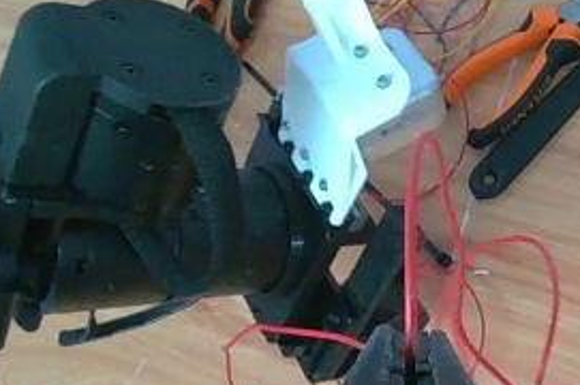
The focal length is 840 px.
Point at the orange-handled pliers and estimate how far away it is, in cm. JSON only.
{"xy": [548, 28], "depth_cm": 51.4}
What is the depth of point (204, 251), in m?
0.330
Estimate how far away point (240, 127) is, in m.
0.595
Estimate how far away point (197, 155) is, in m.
0.277
